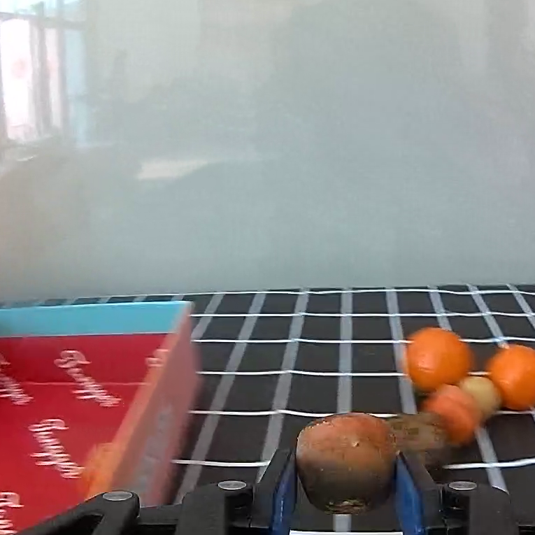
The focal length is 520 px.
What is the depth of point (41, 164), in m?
0.47
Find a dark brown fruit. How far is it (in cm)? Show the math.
Pixel: (348, 452)
Endpoints: (296, 463), (395, 463)
Size in pixels = 395 - 296 = 99 px
True size: about 2.5 cm
Distance from the camera = focal length * true size / size in pixels = 520 * 2.5 / 99 = 13.1 cm
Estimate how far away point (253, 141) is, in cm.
46.7
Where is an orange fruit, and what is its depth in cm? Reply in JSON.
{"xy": [519, 373], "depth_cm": 29.4}
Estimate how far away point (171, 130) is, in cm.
46.0
